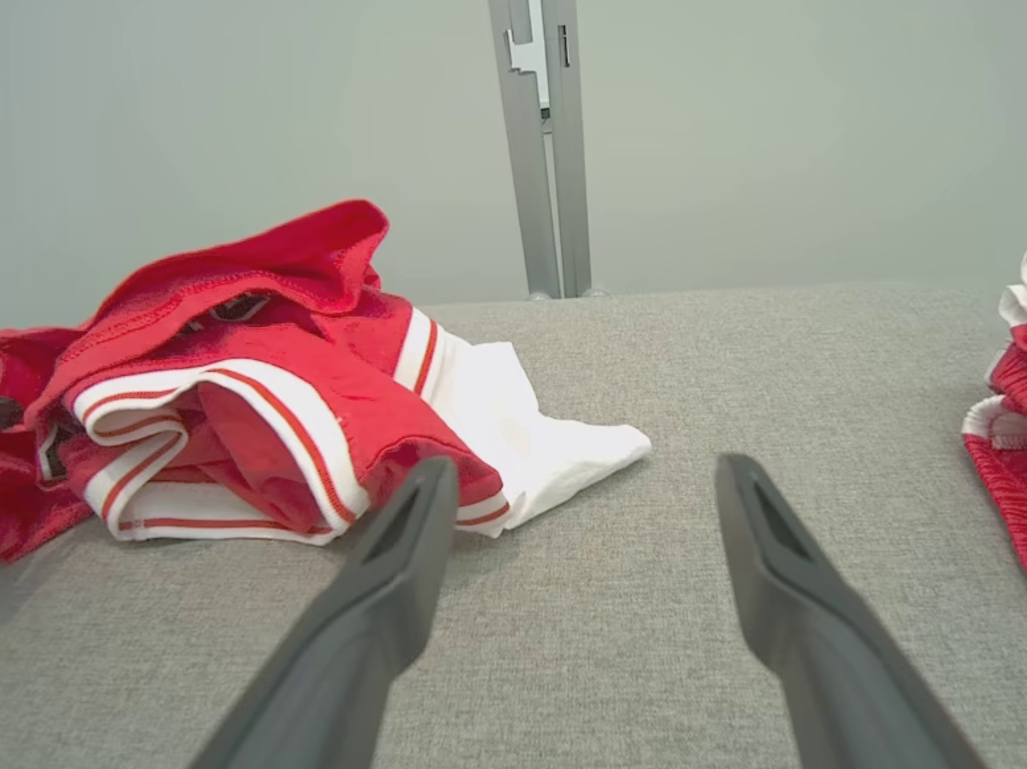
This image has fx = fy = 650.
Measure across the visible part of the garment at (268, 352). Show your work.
Physical size: about 12.0 cm
Edge pixels: (261, 235), (279, 538)
Size in the image = sqrt((279 - 261)^2 + (538 - 235)^2) = 304 px
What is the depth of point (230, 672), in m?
0.215
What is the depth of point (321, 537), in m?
0.253
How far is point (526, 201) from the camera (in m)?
0.696
